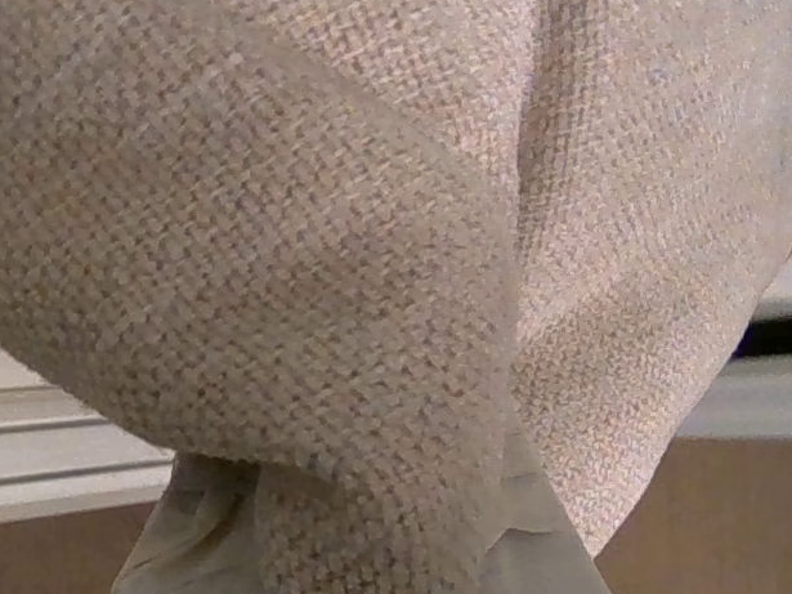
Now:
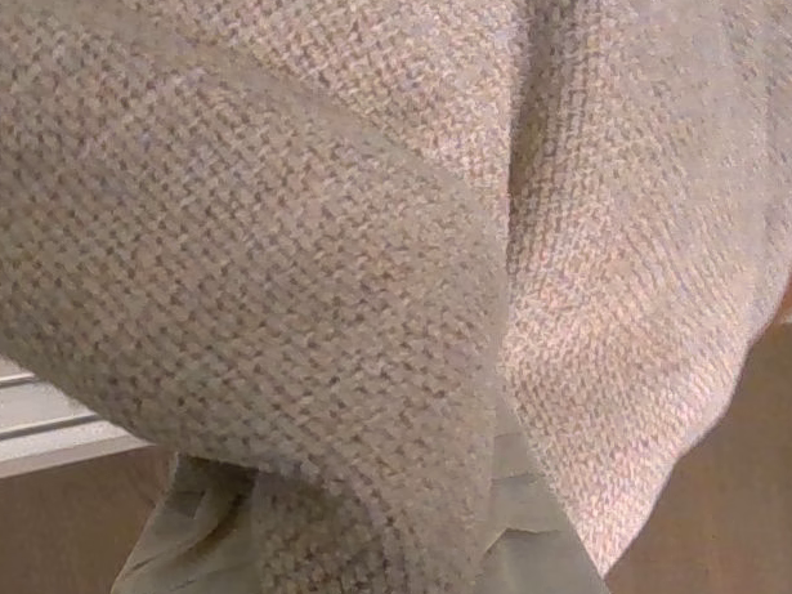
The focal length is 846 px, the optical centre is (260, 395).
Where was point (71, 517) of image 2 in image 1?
[65, 565]
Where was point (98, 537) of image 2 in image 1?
[90, 588]
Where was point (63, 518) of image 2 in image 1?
[57, 566]
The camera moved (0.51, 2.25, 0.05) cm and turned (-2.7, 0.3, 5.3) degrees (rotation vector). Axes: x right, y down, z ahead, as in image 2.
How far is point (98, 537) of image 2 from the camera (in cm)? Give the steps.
In image 1: (90, 588)
Lens distortion: small
Without the rotation = (90, 588) rotated by (2.7, -0.3, -5.3) degrees = (104, 562)
Parallax in y = 562 - 537 = 25 px
Pixels from centre = 562 - 395 = 167 px
Depth = (focal length × move down - pixels from centre × move ahead) / parallax = (846 × 2.25 - 167 × 0.05) / 25 = (1903.5 - 8.35) / 25 = 1895.15 / 25 = 75.8 cm
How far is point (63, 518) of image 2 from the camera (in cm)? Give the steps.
In image 1: (57, 566)
Lens distortion: small
Without the rotation = (57, 566) rotated by (2.7, -0.3, -5.3) degrees = (69, 543)
Parallax in y = 543 - 518 = 25 px
Pixels from centre = 543 - 395 = 148 px
Depth = (focal length × move down - pixels from centre × move ahead) / parallax = (846 × 2.25 - 148 × 0.05) / 25 = (1903.5 - 7.4) / 25 = 1896.1 / 25 = 75.8 cm
